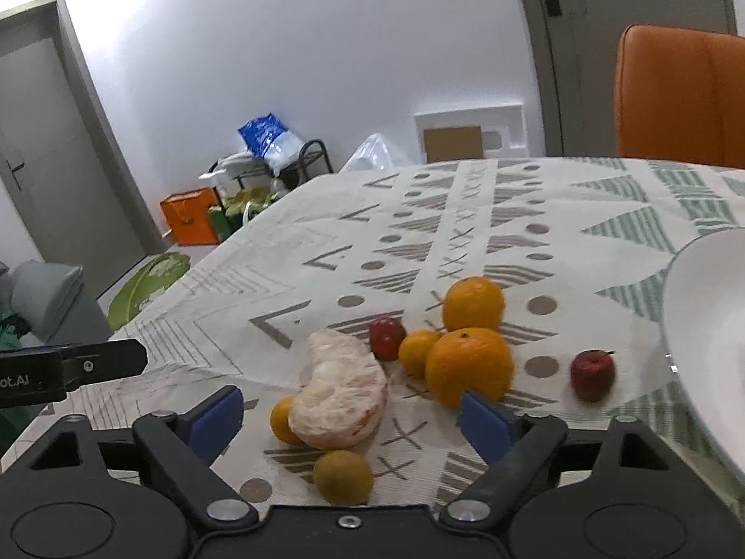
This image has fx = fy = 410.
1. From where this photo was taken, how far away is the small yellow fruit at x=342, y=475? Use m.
0.162 meters
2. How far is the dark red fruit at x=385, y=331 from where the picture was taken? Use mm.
231 millimeters
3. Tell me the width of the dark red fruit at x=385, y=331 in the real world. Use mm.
19 millimeters
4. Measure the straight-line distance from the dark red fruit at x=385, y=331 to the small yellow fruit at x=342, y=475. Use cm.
9.2 centimeters
